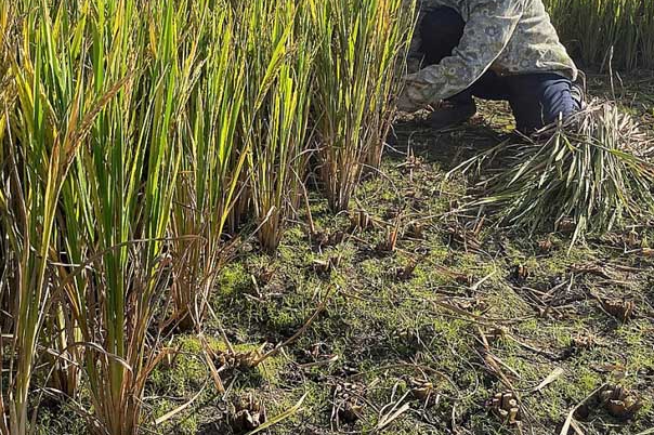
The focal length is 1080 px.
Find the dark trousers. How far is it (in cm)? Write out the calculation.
Pixel: (492, 86)
Edges: (419, 28), (571, 115)
Apparent span = √((571 − 419)² + (115 − 28)²) = 175 px
Real span ≈ 57.0 cm
Distance from the camera = focal length × real span ÷ apparent span = 1080 × 57.0 ÷ 175 = 351.8 cm
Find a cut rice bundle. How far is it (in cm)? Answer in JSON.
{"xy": [571, 176], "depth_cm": 302.6}
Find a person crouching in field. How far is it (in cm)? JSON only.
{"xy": [480, 17], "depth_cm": 331.0}
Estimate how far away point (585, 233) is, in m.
2.953
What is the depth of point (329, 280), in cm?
264.3
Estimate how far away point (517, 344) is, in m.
2.503
